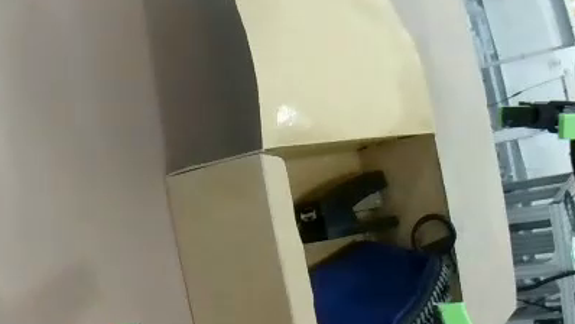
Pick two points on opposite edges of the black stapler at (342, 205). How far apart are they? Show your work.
Actual size ≈ 4.8 cm
Opposite edges: (336, 181), (350, 235)
Apparent size = √((350 − 336)² + (235 − 181)²) = 56 px
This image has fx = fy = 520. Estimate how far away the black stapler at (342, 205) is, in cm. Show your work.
Distance from the camera = focal length × actual size / apparent size = 520 × 4.8 / 56 = 44.6 cm
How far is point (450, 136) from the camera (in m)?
0.706
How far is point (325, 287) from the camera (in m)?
0.385
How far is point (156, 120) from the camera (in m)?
0.324
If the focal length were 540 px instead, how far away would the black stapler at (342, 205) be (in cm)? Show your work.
Distance from the camera = focal length × actual size / apparent size = 540 × 4.8 / 56 = 46.3 cm
